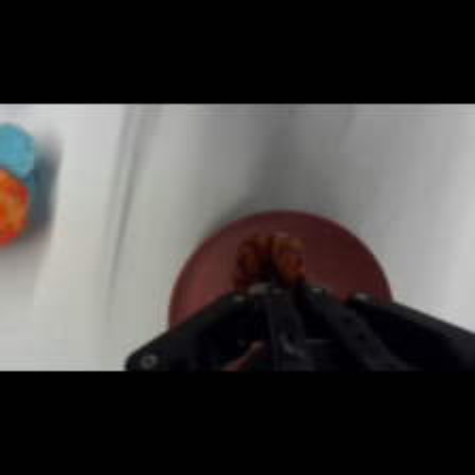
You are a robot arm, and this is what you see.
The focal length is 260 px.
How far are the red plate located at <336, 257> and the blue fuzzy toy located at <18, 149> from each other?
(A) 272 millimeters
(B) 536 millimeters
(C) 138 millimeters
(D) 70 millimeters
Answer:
(A)
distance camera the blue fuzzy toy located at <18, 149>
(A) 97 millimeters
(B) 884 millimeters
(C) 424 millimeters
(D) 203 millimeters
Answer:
(D)
